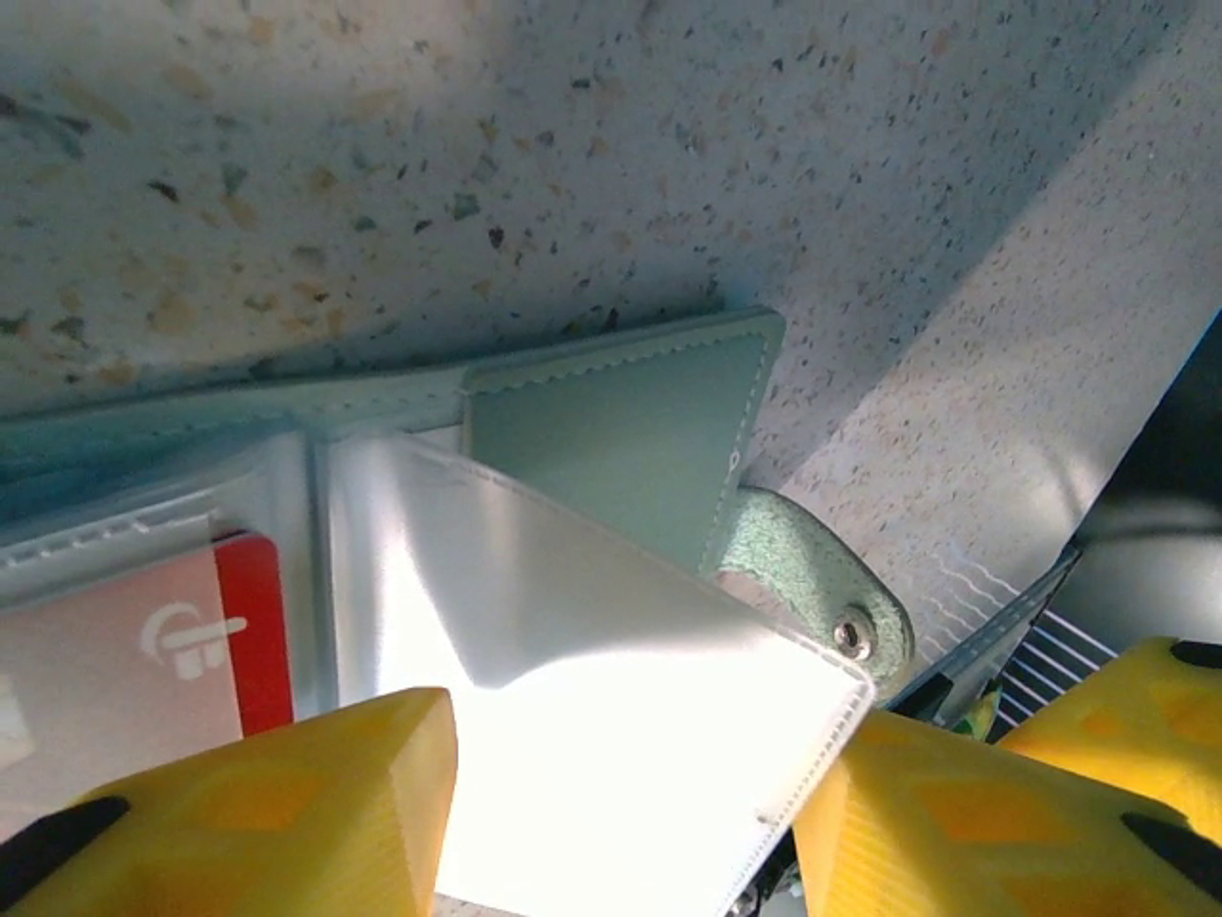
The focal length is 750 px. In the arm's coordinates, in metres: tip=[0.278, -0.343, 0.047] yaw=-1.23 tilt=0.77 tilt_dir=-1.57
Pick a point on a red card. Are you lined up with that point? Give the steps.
Red card: at (134, 660)
Spot straight below the gripper: (620, 730)
Gap right in the image ~ -0.040 m
Gap up in the image ~ 0.029 m
Image right, in the arm's axes = (cos(yaw), sin(yaw)) = (cos(-1.23), sin(-1.23)) = (0.334, -0.942)
Image up, in the arm's axes = (-sin(yaw), cos(yaw)) = (0.942, 0.334)
Move = gap right * image right + gap up * image up = -0.040 * (0.334, -0.942) + 0.029 * (0.942, 0.334) = (0.014, 0.047) m
Goal = tip + move = (0.278, -0.343) + (0.014, 0.047) = (0.292, -0.296) m
Length of the move = sqrt(0.014**2 + 0.047**2) = 0.049 m
Lined up (within 0.02 m)? 0.049 >= 0.02, so no
